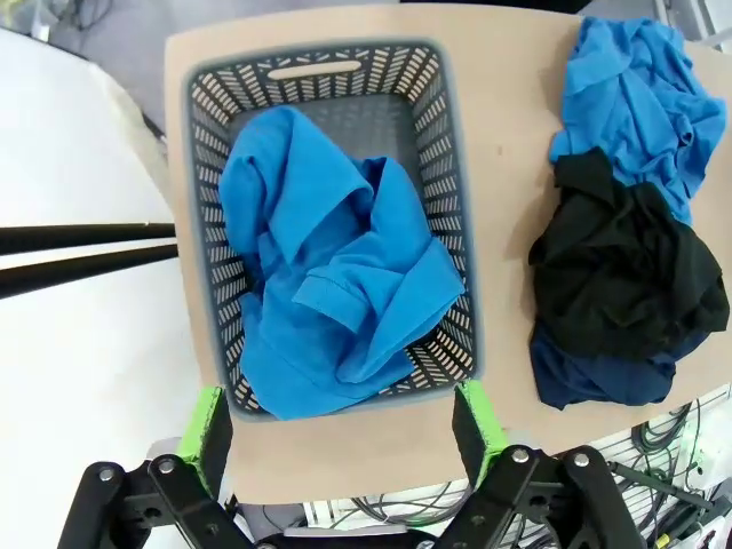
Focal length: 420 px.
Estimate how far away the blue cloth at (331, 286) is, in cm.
35.0
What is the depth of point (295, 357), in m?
0.307
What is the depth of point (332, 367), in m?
0.320
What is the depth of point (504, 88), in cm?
43.4
